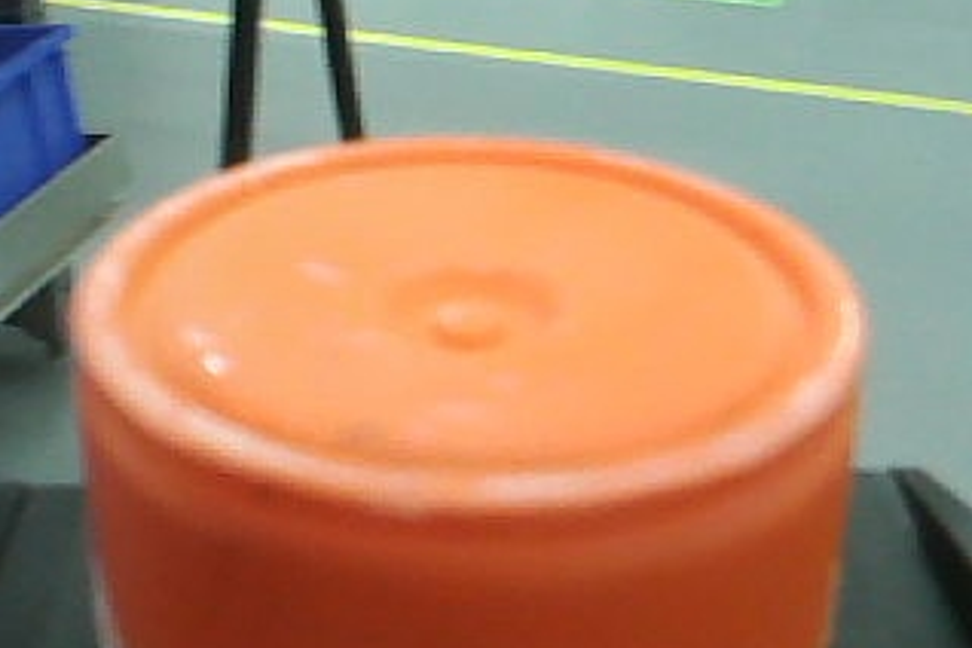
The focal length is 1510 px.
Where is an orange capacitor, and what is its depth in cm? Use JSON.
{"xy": [469, 551], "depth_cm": 7.1}
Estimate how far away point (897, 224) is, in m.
2.480
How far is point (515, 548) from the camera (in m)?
0.072
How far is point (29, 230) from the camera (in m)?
1.743
